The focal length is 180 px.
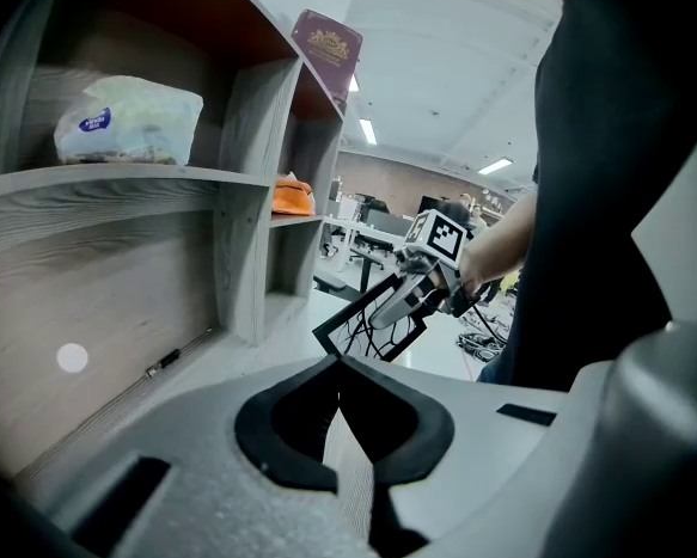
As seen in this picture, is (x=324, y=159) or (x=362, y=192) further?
(x=362, y=192)

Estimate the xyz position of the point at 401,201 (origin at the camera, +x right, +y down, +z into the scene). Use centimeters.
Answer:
(126.0, -181.4, 397.3)

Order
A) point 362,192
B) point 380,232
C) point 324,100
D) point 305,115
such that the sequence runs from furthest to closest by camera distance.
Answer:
point 362,192 > point 380,232 > point 305,115 > point 324,100

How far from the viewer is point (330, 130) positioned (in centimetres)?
39.8

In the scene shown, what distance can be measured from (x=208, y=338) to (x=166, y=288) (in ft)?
0.538

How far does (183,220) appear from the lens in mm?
223

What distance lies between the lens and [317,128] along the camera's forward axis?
1.316 ft

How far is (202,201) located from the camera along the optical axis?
0.236 meters

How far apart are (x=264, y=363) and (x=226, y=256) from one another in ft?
0.769

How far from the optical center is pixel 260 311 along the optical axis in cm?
33.5

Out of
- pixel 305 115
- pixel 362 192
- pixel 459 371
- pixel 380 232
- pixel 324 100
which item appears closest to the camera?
pixel 324 100

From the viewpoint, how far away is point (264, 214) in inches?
10.15

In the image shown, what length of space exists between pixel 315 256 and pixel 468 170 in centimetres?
488.2

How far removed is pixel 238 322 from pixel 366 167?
4.502 metres

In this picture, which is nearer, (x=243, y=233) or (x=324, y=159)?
(x=243, y=233)

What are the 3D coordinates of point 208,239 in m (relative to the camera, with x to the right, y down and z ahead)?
(-0.273, -0.075, 0.289)

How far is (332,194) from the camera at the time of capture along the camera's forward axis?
8.127 ft

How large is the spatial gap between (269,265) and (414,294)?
0.458 m

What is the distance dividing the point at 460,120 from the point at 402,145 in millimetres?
1741

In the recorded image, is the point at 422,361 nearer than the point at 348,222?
Yes

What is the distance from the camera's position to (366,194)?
4046 millimetres

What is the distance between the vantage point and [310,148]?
0.428m

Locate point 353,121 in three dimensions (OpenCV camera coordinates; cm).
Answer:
(16.5, -334.5, 305.7)
